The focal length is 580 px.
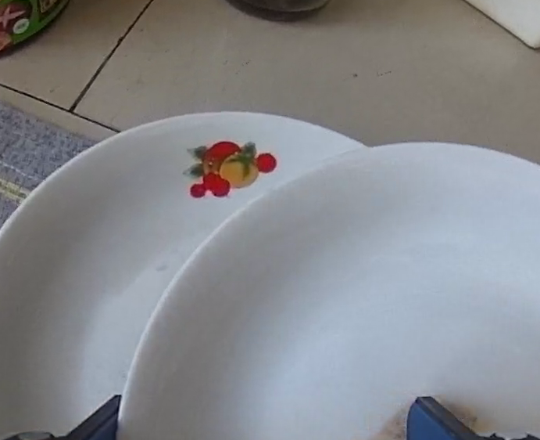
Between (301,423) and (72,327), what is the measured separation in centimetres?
7.6

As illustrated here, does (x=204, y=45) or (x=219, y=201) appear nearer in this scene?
(x=219, y=201)

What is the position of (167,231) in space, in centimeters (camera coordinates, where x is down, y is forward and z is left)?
(0.4, 19.0, 3.4)

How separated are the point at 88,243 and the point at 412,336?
0.10 metres

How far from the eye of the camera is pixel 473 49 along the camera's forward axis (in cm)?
29.3

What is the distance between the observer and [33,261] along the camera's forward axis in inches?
6.19

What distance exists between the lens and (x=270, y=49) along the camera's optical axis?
254 mm

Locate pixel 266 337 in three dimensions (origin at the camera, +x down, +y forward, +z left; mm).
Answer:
(29, 142, 1)

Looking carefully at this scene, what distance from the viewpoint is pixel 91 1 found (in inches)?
9.63

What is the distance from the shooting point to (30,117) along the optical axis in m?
0.21

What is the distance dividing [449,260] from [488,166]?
0.03 meters

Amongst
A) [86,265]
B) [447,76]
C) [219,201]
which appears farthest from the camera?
[447,76]

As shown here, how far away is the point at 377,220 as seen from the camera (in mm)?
150

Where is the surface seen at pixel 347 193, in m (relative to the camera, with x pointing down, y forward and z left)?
(-0.007, 0.148, -0.020)

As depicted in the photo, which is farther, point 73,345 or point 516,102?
point 516,102

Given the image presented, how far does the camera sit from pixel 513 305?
15.2cm

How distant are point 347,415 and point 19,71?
18.3cm

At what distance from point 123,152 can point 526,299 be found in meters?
0.13

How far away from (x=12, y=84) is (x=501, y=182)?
184 mm

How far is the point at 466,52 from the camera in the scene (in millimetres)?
290

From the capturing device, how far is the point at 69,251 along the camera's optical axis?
0.550 ft

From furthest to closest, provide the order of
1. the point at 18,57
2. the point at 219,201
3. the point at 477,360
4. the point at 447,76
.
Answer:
the point at 447,76
the point at 18,57
the point at 219,201
the point at 477,360

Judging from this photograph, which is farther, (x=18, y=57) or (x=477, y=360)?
(x=18, y=57)
